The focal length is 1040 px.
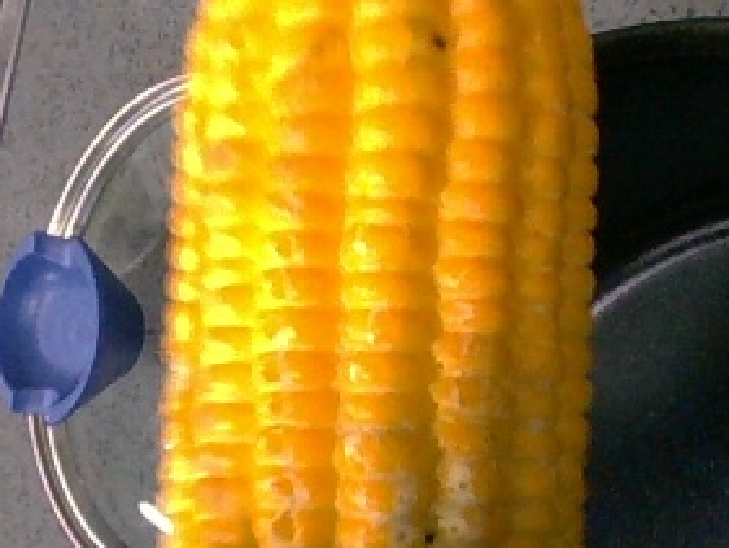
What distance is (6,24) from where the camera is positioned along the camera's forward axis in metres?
0.428

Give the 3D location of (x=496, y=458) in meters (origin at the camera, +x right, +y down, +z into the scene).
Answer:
(0.013, 0.018, 0.102)

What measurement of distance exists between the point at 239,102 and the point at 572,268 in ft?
0.128

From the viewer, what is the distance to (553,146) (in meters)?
0.112

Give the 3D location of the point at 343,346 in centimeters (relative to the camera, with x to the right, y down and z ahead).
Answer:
(-0.2, 0.7, 10.3)

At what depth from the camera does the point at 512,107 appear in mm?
109

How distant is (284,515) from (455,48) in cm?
5.0

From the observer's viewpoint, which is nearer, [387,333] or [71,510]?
[387,333]

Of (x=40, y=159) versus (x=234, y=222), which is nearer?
(x=234, y=222)

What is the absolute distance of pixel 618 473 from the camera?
0.701 ft

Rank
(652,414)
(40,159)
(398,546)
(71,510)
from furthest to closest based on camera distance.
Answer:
(40,159), (71,510), (652,414), (398,546)

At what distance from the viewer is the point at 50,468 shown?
353mm

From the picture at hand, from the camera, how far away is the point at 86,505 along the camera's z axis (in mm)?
344

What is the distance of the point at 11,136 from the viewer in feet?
1.365

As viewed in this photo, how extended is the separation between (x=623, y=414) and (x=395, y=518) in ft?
0.409

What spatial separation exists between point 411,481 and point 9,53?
37.4 centimetres

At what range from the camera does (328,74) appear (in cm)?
10.8

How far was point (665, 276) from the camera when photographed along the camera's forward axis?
210mm

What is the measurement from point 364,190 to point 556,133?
0.022 meters

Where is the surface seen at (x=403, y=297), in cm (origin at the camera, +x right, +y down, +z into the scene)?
(0.4, 0.2, 10.4)

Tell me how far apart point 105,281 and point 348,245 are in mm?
195

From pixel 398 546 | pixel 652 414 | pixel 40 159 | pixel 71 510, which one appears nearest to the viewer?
pixel 398 546
